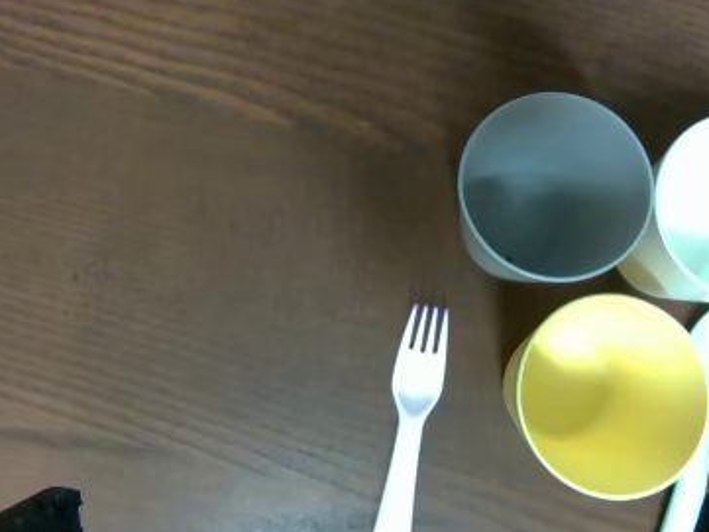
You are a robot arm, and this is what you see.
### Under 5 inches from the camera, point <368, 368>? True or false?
false

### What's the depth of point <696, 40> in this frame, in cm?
It's 34.3 centimetres away.

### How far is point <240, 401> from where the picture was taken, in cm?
Its depth is about 32.6 centimetres.

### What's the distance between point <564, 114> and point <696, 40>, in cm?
Somewhere around 14.1 centimetres.

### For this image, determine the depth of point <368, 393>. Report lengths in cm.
Around 32.4 centimetres.

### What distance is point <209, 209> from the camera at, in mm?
That's 343 millimetres.

